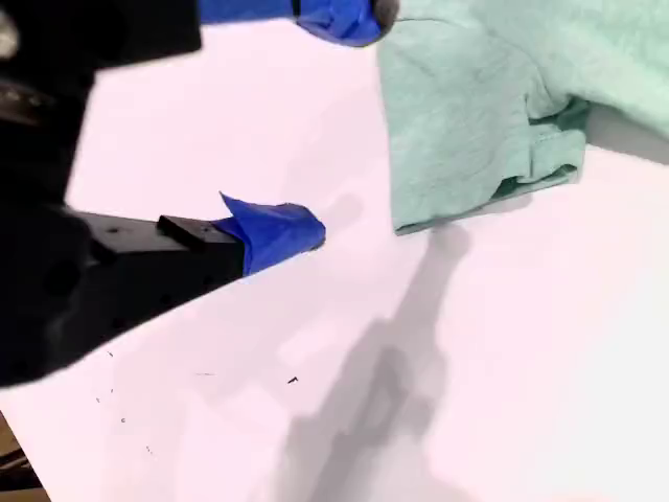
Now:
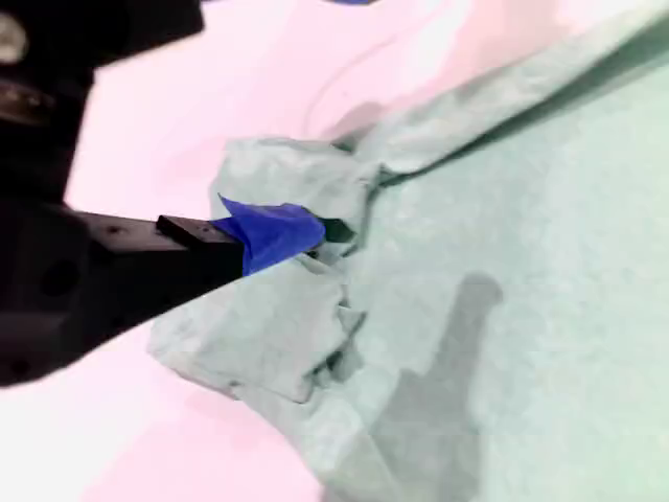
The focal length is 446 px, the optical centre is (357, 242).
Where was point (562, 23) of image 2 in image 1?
out of view
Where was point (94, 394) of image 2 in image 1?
[206, 174]
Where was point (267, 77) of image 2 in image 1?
out of view
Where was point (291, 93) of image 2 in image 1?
out of view
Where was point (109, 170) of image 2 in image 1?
out of view
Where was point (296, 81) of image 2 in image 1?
out of view
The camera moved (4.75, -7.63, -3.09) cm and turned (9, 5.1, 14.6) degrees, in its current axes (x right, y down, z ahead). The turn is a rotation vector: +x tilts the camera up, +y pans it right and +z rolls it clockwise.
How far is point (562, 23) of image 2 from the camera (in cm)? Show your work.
Match in image 1: out of view, so can't triangulate
Depth ≈ 15.7 cm
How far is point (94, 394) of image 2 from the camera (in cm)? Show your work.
Match in image 1: (206, 174)
Lens distortion: too large to triangulate
Depth ≈ 27.1 cm
